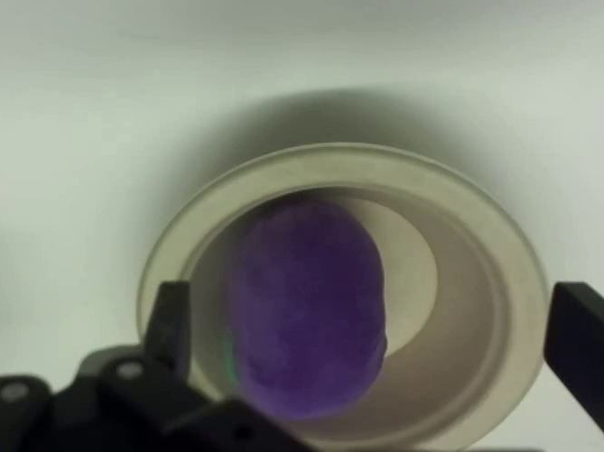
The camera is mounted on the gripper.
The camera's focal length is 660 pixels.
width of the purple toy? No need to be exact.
2 in
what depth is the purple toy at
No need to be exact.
9 in
